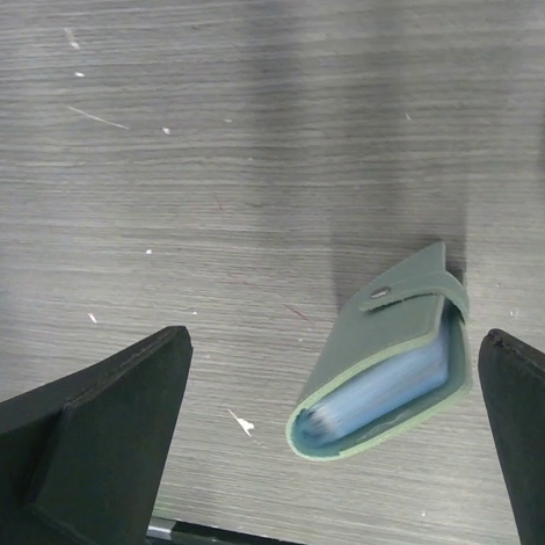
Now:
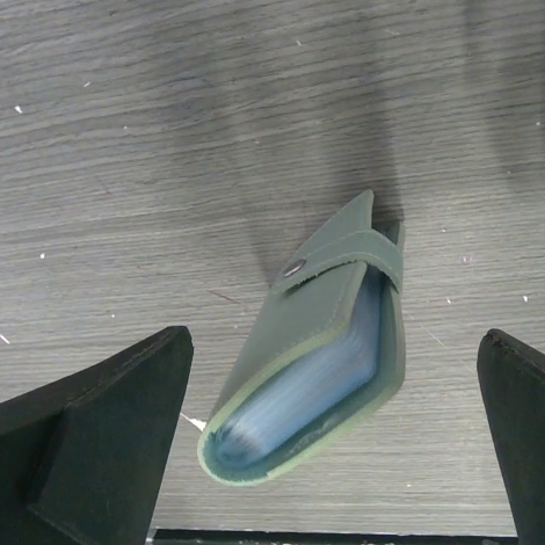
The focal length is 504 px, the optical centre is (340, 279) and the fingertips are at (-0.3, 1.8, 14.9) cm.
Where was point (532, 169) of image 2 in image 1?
out of view
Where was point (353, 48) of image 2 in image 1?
[450, 128]
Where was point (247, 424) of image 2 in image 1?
[329, 410]
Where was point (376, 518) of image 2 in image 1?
[387, 543]
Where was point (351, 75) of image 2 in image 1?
[445, 149]
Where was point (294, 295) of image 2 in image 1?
[380, 313]
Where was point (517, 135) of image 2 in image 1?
out of view
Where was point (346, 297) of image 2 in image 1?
[433, 317]
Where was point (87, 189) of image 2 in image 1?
[204, 203]
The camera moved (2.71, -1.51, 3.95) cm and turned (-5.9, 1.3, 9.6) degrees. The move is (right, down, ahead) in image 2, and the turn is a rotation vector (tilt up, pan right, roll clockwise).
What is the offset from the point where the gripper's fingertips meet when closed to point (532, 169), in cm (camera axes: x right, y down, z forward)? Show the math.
Match in image 1: out of view, so can't triangulate
Depth by eye ~ 20.1 cm
Right of the camera = (x - centre x) * depth / focal length = (532 - 340) * 20.1 / 504 = 7.7 cm
Down from the camera = (y - centre y) * depth / focal length = (169 - 279) * 20.1 / 504 = -4.4 cm
From the fingertips = (right, down, depth) - fingertips = (7.7, -4.4, 20.1) - (-0.3, 1.8, 14.9) = (8.0, -6.2, 5.2) cm
Between the fingers? no
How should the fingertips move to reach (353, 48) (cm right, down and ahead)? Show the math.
Match in image 1: (450, 128)
Lens distortion: small
Corrected for the turn = (450, 128) rotated by (5.9, -1.3, -9.6) degrees = (410, 54)
Disparity in x = 410 - 353 = 57 px
Pixels from centre = 410 - 340 = 70 px
Depth = (focal length * move right - pixels from centre * move ahead) / disparity = (504 * 2.71 - 70 * 3.95) / 57 = (1365.84 - 276.5) / 57 = 1089.34 / 57 = 19.1 cm
Right of the camera = (x - centre x) * depth / focal length = (353 - 340) * 19.1 / 504 = 0.5 cm
Down from the camera = (y - centre y) * depth / focal length = (48 - 279) * 19.1 / 504 = -8.8 cm
From the fingertips = (right, down, depth) - fingertips = (0.5, -8.8, 19.1) - (-0.3, 1.8, 14.9) = (0.8, -10.6, 4.2) cm
Between the fingers? no
